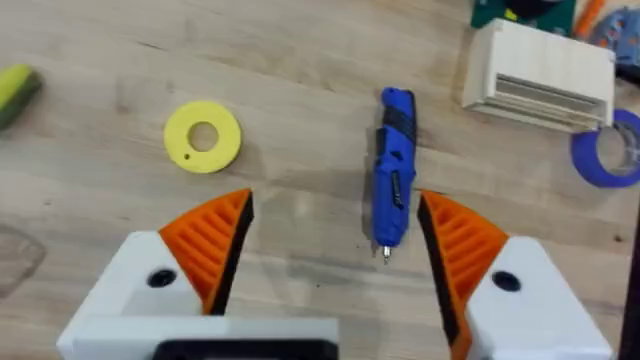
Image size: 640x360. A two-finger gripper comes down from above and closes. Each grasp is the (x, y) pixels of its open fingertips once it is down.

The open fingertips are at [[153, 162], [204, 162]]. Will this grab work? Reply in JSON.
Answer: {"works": false, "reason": "finger_hits_object"}

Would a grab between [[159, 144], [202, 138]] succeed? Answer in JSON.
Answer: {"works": true}

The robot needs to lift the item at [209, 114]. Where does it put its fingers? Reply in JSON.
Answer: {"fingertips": [[155, 139], [206, 139]]}

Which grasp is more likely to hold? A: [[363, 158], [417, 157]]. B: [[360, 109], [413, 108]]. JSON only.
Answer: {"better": "A", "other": "off_balance"}

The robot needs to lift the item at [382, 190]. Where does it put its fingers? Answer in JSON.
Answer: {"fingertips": [[364, 165], [417, 169]]}

